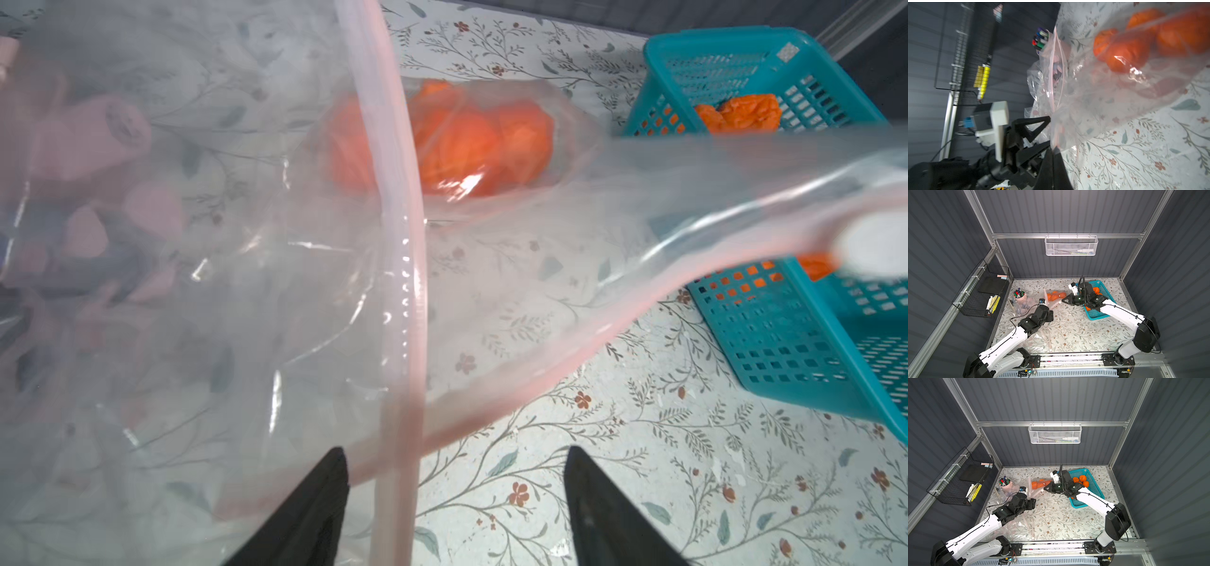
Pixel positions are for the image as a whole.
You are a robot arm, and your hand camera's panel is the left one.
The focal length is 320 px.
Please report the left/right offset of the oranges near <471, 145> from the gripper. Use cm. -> 1.0 cm to the right to line up with the oranges near <471, 145>.
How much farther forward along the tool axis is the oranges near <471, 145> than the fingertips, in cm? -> Close to 13.9 cm.
